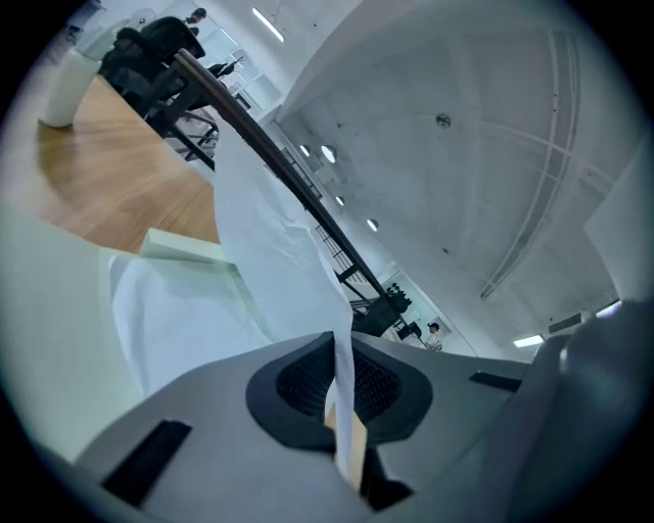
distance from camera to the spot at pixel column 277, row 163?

56.4 centimetres, roughly.

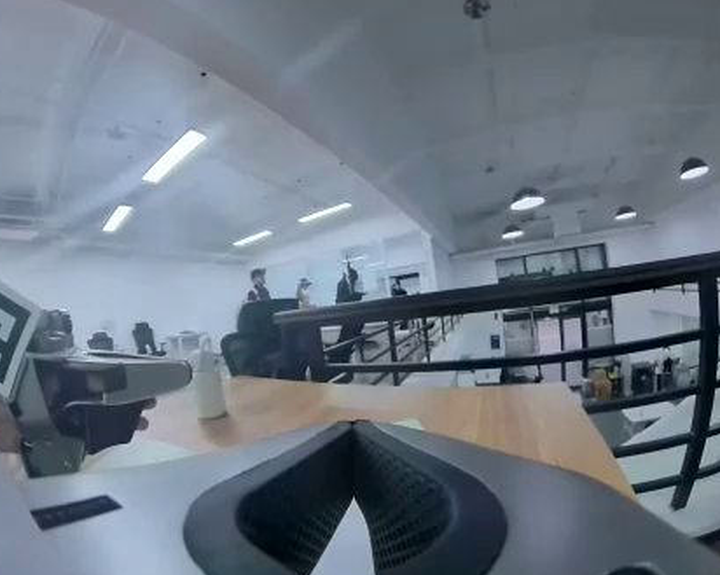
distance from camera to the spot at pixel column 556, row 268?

587.2 centimetres, roughly.

